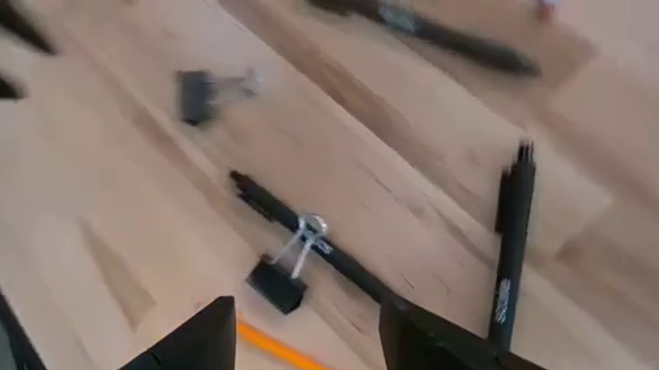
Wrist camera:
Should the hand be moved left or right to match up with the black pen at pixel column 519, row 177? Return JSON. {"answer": "right"}
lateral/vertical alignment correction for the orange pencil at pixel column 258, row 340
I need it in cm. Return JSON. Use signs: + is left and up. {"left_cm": 2.0, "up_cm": -9.2}
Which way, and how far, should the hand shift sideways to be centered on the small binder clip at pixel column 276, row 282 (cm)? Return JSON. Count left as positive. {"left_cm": 1.0}
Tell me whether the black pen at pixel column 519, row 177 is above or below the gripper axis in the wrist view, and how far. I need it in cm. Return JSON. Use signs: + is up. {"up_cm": 1.4}
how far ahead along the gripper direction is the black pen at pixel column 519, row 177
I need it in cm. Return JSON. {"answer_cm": 9.3}
